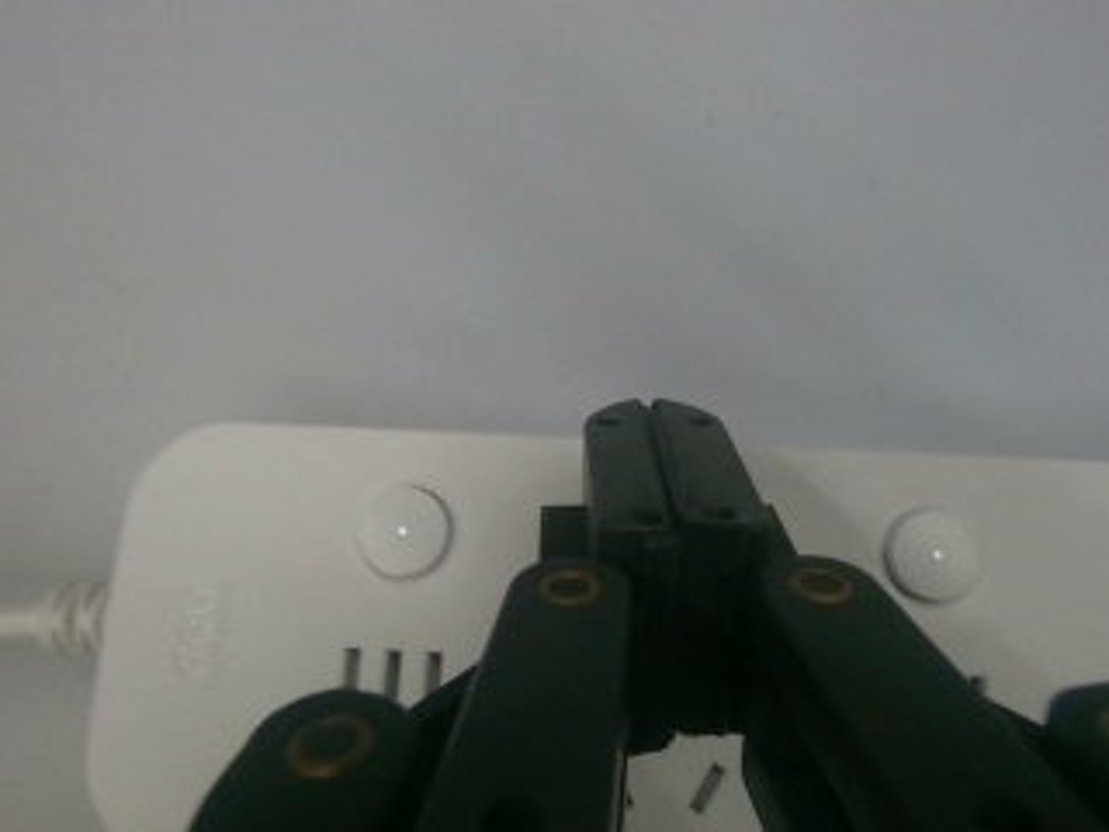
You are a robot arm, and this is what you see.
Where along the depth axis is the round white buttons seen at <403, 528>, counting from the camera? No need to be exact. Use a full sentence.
The camera is separated from the round white buttons seen at <403, 528> by 12 cm.
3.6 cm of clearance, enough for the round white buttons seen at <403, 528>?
yes
